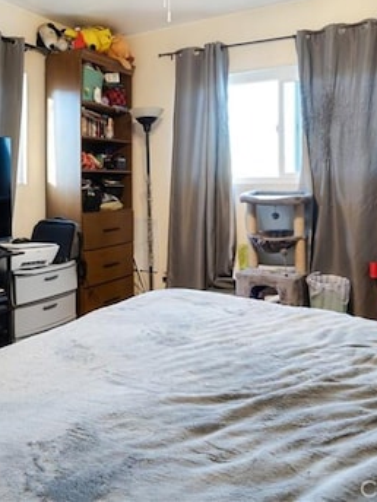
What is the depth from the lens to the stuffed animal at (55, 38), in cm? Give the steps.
Edge pixels: (36, 41), (69, 41)
Physical size parallel to the image plane ≈ 25.5 cm
Size in the image = 69 - 36 = 33 px
Focal length ≈ 430 px
Depth = focal length × physical size / size in the image = 430 × 25.5 / 33 = 332.3 cm
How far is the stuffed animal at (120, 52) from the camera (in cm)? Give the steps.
Edge pixels: (109, 46), (134, 65)
Physical size parallel to the image plane ≈ 26.8 cm
Size in the image = √((134 - 109)² + (65 - 46)²) = 31 px
Depth = focal length × physical size / size in the image = 430 × 26.8 / 31 = 371.7 cm
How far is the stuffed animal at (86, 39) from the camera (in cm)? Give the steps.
Edge pixels: (64, 33), (113, 40)
Physical size parallel to the image plane ≈ 40.5 cm
Size in the image = √((113 - 64)² + (40 - 33)²) = 49 px
Depth = focal length × physical size / size in the image = 430 × 40.5 / 49 = 355.4 cm
